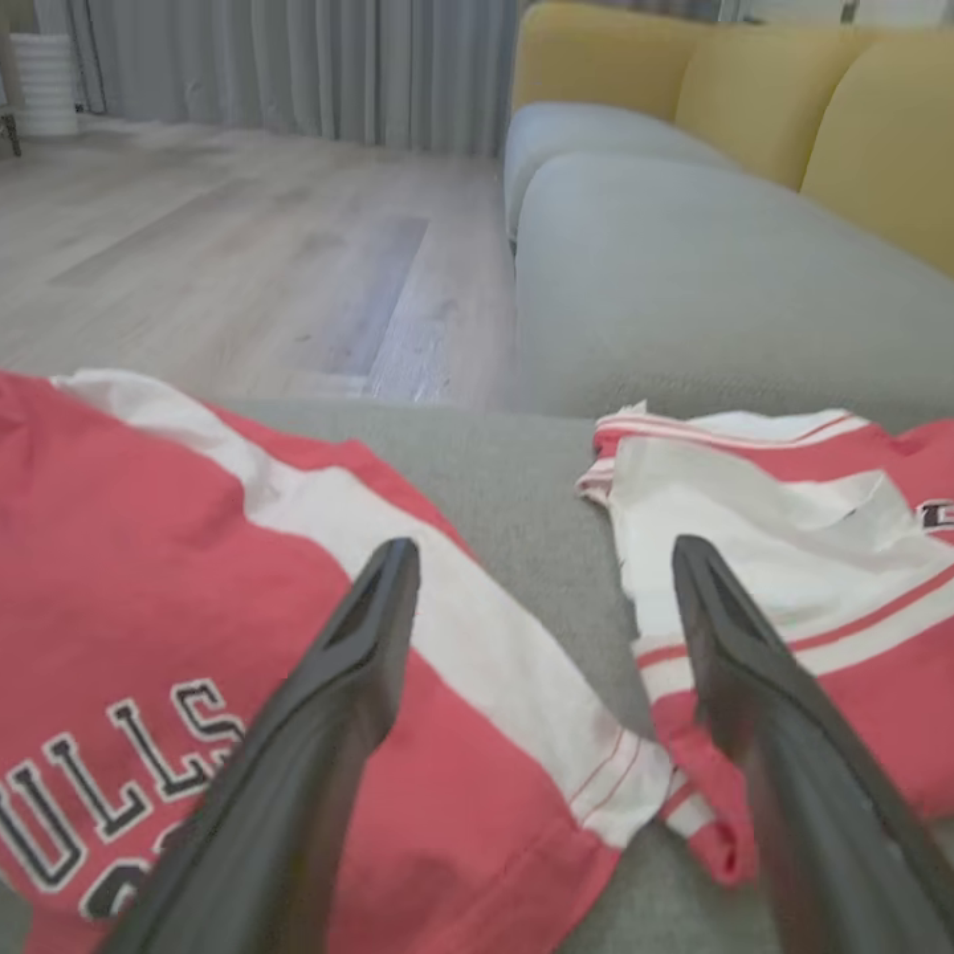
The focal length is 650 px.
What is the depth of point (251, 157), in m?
2.538
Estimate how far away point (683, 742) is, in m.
0.159
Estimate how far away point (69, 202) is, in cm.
178.7
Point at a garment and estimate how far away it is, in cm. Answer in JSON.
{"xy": [20, 594], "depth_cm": 14.0}
